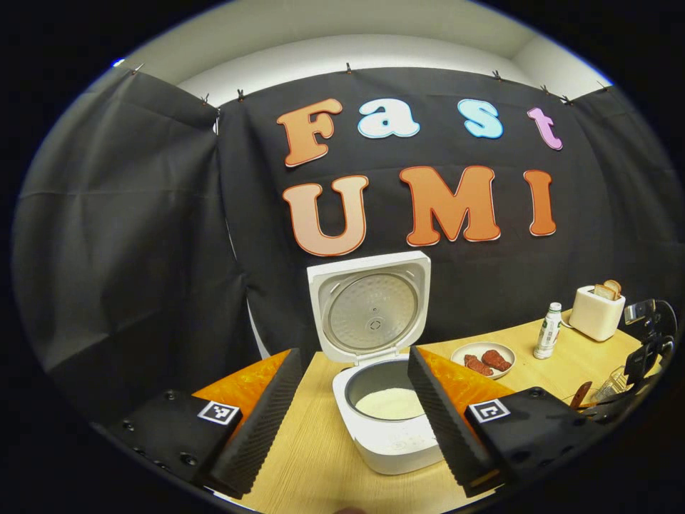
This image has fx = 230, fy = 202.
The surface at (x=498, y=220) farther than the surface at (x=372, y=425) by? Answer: It's 39.7 cm deeper.
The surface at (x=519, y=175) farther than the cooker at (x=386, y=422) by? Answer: It's 34.0 cm deeper.
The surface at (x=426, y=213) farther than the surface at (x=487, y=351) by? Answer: It's 17.4 cm deeper.
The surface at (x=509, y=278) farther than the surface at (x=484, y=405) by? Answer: It's 62.8 cm deeper.
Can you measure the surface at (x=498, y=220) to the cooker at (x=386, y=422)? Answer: My estimate is 78.1 cm.
